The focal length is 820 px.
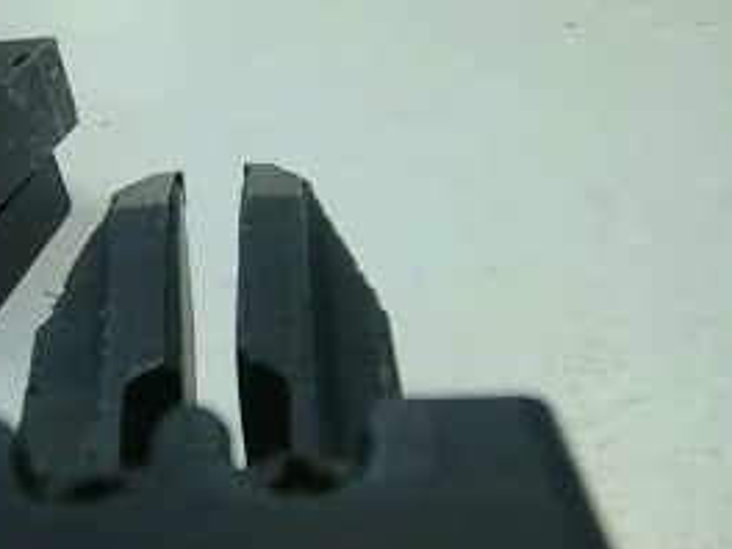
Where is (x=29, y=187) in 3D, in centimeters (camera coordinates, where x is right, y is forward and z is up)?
(-8.7, 20.3, 2.3)

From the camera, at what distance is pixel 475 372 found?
18.2cm

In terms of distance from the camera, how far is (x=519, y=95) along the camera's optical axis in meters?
0.255

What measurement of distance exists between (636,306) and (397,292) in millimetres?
51

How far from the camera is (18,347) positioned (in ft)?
0.616

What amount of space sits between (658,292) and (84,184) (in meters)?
0.154

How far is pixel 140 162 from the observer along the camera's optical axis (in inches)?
9.53

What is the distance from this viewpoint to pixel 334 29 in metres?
0.293

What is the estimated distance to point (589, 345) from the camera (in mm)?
186

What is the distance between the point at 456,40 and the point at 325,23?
48 millimetres

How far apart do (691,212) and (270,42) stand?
0.490 ft

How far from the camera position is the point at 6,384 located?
180 millimetres

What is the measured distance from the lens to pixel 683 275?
0.200 m

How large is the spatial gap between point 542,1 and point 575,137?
0.267 ft

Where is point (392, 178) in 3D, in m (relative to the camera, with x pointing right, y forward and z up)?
(0.007, 0.230, 0.026)

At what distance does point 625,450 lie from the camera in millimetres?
168

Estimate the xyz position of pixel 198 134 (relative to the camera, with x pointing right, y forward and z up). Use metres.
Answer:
(-0.052, 0.250, 0.044)
